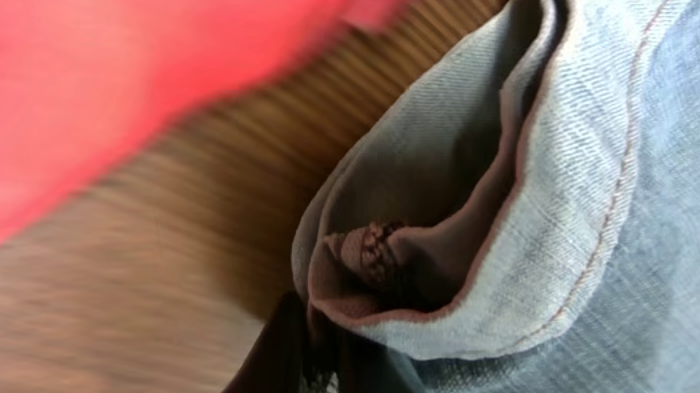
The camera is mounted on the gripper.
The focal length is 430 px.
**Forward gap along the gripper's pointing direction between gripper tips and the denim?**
0.039 meters.

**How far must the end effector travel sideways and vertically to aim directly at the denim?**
Right by 0.072 meters, up by 0.044 meters.

